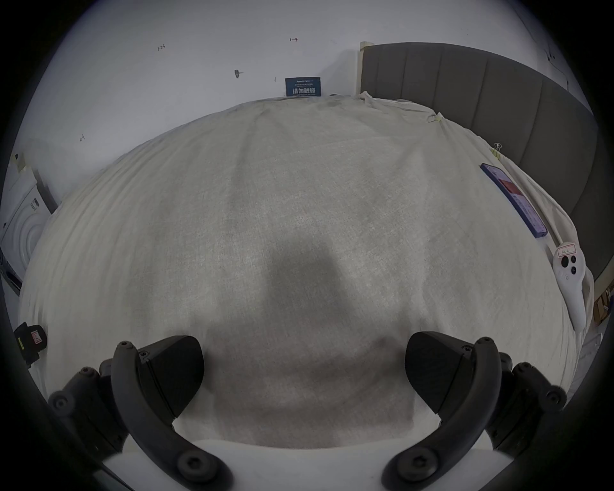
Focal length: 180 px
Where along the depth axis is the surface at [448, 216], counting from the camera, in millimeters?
That's 124 mm.
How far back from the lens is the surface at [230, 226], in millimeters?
I'd say 124 mm.
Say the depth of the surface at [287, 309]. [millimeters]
Its depth is about 88 mm.
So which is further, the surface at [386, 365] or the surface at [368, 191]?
The surface at [368, 191] sits farther back.
